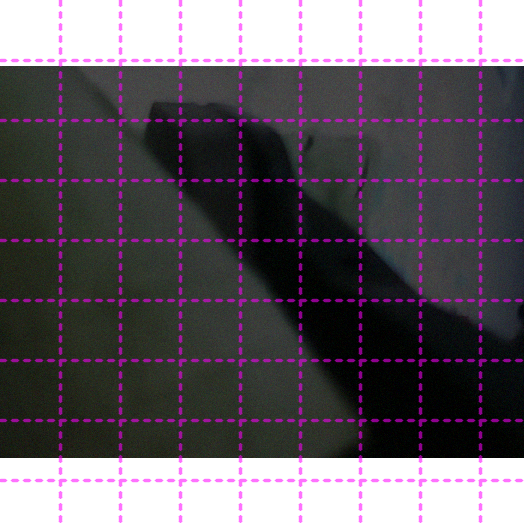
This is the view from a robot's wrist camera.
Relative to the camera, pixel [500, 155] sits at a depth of 99.6 cm.
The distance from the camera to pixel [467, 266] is 81.1 cm.
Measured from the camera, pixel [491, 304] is 90.3 cm away.
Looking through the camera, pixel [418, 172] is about 66.8 cm away.
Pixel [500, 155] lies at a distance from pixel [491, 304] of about 20.6 cm.
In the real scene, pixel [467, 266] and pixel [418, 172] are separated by 17.7 cm, point to point.
